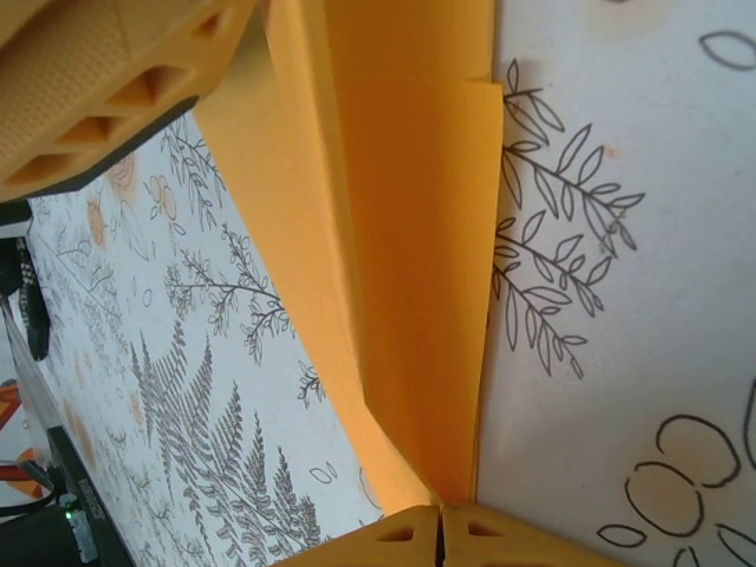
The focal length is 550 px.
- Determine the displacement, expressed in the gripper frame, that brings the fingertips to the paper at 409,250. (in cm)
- Left 0.5 centimeters, up 4.7 centimeters and forward 0.9 centimeters.
